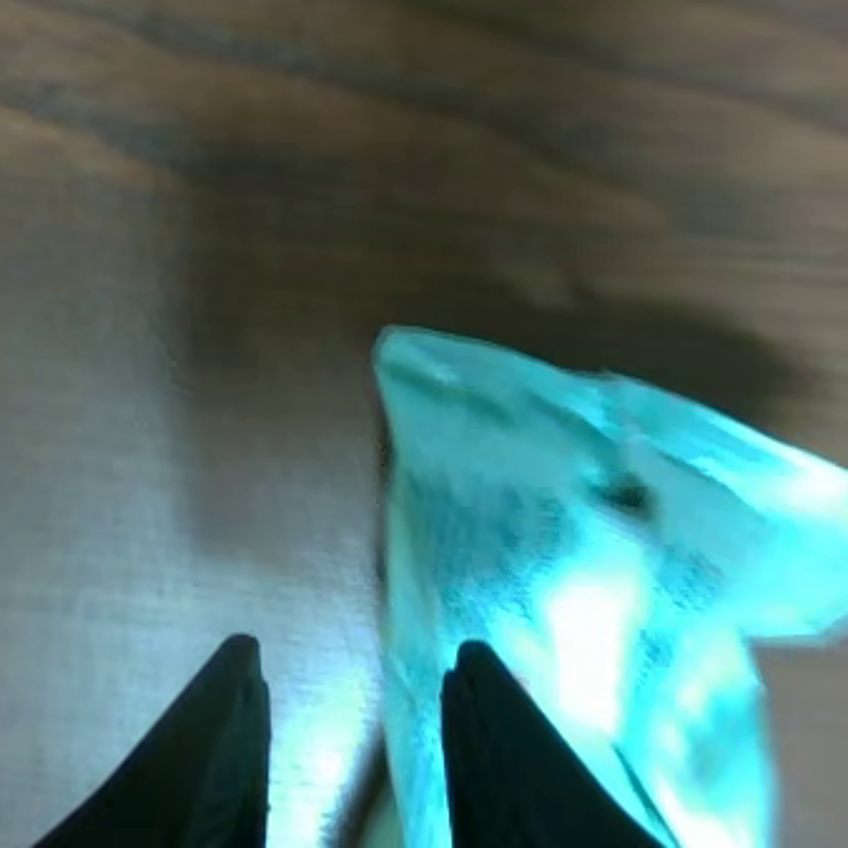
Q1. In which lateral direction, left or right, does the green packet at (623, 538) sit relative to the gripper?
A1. Right

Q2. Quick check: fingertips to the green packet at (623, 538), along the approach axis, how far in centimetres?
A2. Roughly 3.8 centimetres

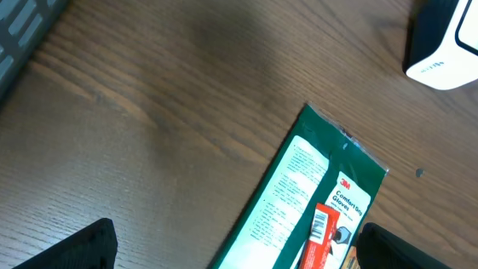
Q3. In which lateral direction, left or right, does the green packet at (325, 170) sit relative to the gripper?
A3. Right

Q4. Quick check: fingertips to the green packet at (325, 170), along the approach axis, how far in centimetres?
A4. Roughly 19.4 centimetres

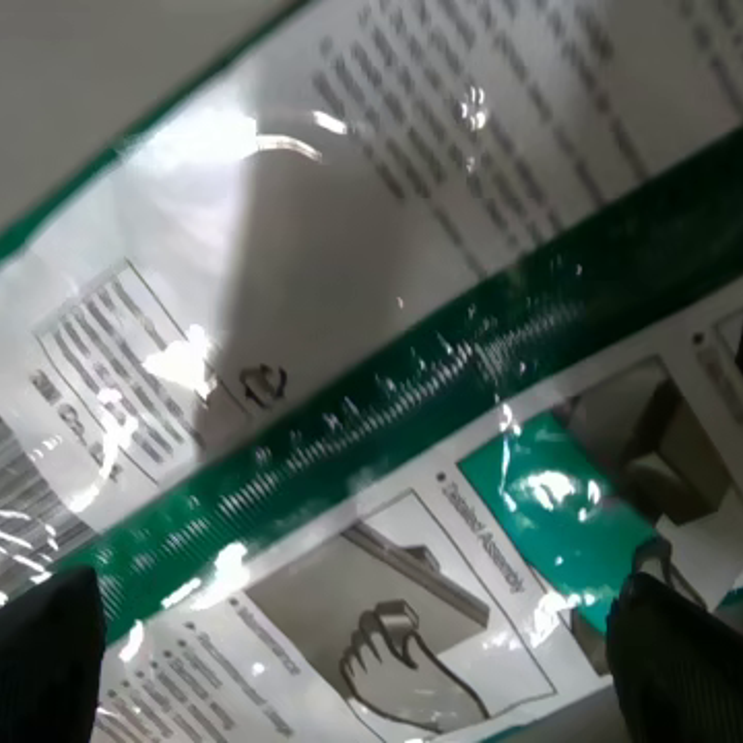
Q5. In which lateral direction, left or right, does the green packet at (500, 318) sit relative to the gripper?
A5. Right

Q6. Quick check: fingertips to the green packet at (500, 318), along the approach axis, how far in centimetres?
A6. Roughly 3.1 centimetres

